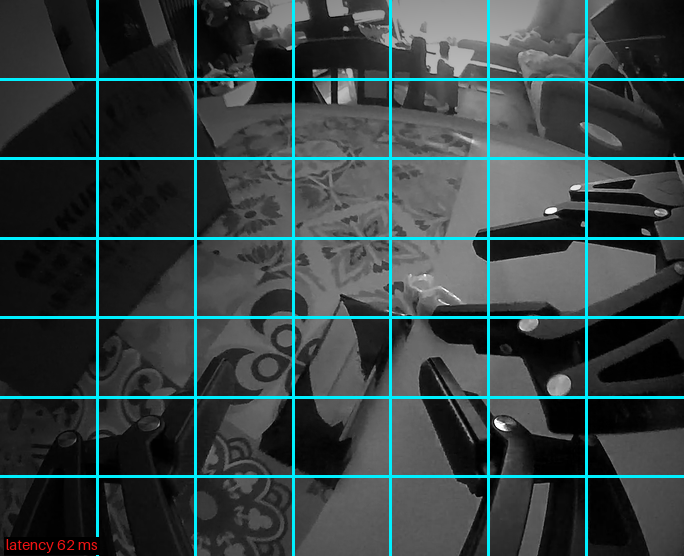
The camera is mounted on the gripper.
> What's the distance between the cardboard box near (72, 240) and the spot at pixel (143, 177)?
Roughly 2.4 inches
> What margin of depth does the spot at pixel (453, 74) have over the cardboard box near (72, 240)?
Roughly 49.3 inches
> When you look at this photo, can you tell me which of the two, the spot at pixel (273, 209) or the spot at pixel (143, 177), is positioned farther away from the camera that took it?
The spot at pixel (273, 209)
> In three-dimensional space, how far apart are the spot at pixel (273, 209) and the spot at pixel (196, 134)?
Roughly 3.3 inches
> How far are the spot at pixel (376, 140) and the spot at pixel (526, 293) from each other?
Roughly 8.3 inches
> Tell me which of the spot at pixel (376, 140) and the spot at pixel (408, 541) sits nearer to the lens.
The spot at pixel (408, 541)
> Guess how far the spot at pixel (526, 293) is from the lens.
Roughly 6.4 inches
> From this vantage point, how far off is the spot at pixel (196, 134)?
Roughly 7.3 inches
